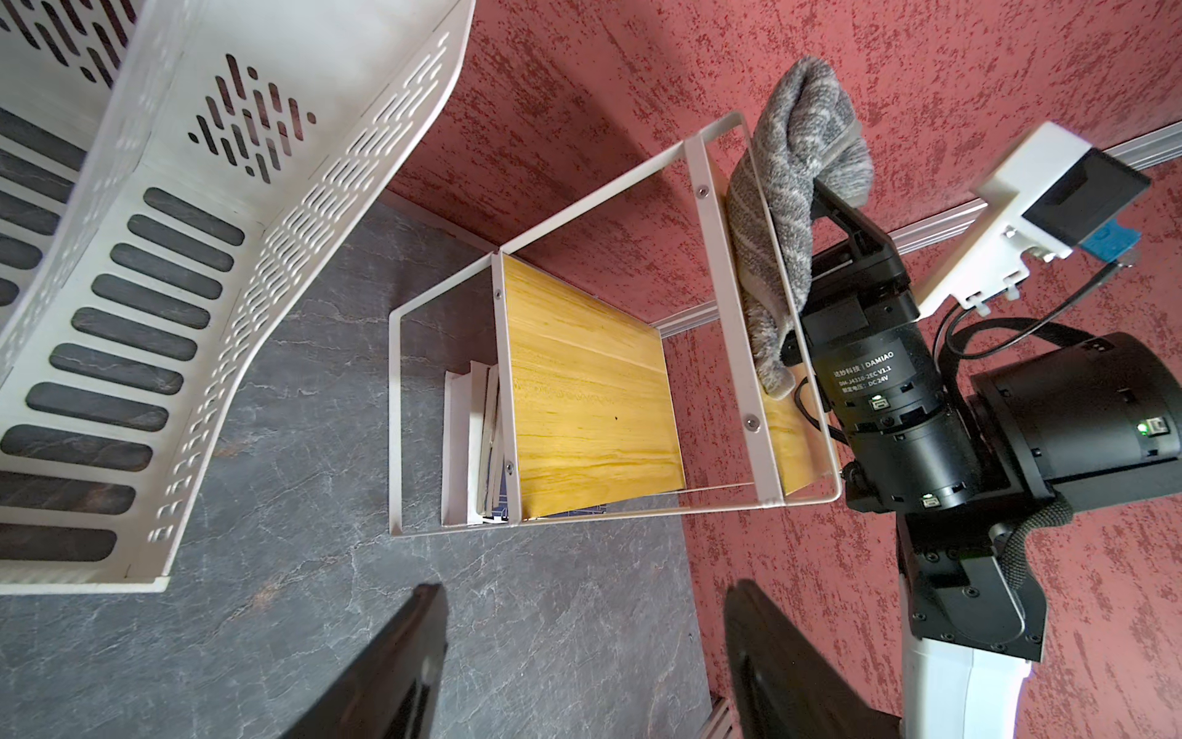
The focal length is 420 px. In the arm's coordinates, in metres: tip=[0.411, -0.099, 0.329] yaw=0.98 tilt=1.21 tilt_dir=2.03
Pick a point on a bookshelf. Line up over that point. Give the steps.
Bookshelf: pixel (595, 383)
Where the gripper would land: (190, 599)
Error right in the image ≈ 0.213 m
Error up in the image ≈ 0.175 m
Image right, in the arm's axes = (cos(yaw), sin(yaw)) = (cos(0.98), sin(0.98)) = (0.557, 0.830)
Image up, in the arm's axes = (-sin(yaw), cos(yaw)) = (-0.830, 0.557)
Move = error right * image right + error up * image up = 0.213 * (0.557, 0.830) + 0.175 * (-0.830, 0.557) = (-0.027, 0.274) m
Goal = tip + move = (0.411, -0.099) + (-0.027, 0.274) = (0.384, 0.175) m
Distance to move = sqrt((-0.027)^2 + 0.274^2) = 0.275 m
Lined up before moving (within 0.02 m)? 0.275 >= 0.02, so no
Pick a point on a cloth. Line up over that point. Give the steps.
Cloth: pixel (779, 193)
Where the gripper would land: (190, 599)
Error right in the image ≈ 0.098 m
Error up in the image ≈ 0.177 m
Image right, in the arm's axes = (cos(yaw), sin(yaw)) = (cos(0.98), sin(0.98)) = (0.557, 0.830)
Image up, in the arm's axes = (-sin(yaw), cos(yaw)) = (-0.830, 0.557)
Move = error right * image right + error up * image up = 0.098 * (0.557, 0.830) + 0.177 * (-0.830, 0.557) = (-0.092, 0.180) m
Goal = tip + move = (0.411, -0.099) + (-0.092, 0.180) = (0.319, 0.081) m
Distance to move = sqrt((-0.092)^2 + 0.180^2) = 0.202 m
Lined up before moving (within 0.02 m)? 0.202 >= 0.02, so no
